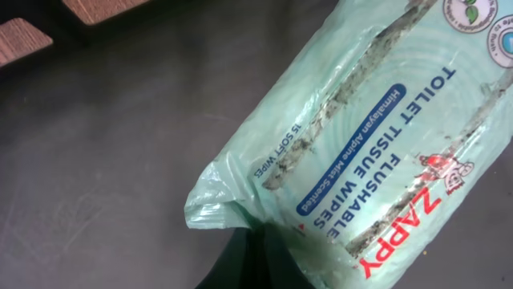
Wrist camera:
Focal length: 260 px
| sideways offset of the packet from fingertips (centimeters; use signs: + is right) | 3.0 |
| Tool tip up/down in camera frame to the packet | up |
